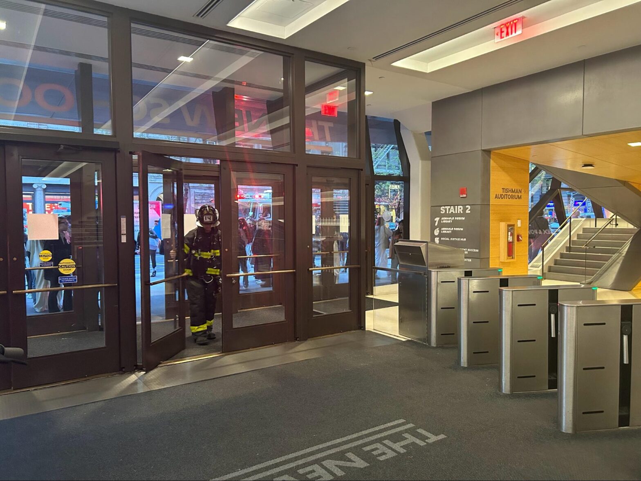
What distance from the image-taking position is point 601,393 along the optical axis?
332cm

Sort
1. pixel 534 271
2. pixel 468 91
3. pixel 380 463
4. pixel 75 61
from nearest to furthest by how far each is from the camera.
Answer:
1. pixel 380 463
2. pixel 75 61
3. pixel 468 91
4. pixel 534 271

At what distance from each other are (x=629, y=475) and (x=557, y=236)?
12.8 meters

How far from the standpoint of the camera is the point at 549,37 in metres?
5.29

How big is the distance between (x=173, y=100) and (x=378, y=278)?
164 inches

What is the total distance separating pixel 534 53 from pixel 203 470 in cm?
586

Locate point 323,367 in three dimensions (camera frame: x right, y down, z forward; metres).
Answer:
(0.04, 1.31, 4.77)

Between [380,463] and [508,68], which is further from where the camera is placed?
[508,68]

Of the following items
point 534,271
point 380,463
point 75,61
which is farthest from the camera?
point 534,271

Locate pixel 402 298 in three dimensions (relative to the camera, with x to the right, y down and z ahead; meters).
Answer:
(1.09, 0.78, 6.17)

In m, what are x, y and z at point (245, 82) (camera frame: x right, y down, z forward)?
(-0.90, -1.88, 5.52)

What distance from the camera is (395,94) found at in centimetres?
793

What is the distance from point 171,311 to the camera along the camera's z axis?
5254mm

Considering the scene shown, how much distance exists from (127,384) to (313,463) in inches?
89.9

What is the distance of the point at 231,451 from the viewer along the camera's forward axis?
302 centimetres

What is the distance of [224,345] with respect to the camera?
17.5 ft

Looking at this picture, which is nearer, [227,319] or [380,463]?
[380,463]

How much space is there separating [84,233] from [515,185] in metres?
6.72

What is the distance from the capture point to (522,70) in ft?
21.4

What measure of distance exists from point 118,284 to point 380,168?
6.77 metres

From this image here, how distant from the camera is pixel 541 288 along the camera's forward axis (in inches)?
161

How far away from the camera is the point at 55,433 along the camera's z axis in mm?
3311

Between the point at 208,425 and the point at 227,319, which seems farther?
the point at 227,319
